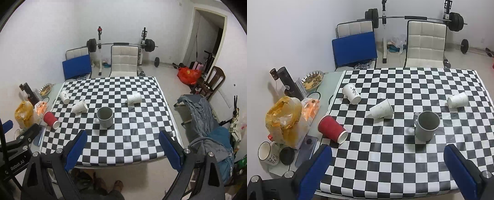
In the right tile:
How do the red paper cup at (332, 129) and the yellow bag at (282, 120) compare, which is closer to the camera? yellow bag
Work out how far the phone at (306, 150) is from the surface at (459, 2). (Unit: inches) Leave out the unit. 111.5
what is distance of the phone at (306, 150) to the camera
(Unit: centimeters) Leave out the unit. 55.6
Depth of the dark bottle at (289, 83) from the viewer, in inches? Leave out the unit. 24.1
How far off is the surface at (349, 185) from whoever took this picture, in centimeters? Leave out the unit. 44.6
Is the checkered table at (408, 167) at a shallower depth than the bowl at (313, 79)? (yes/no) yes
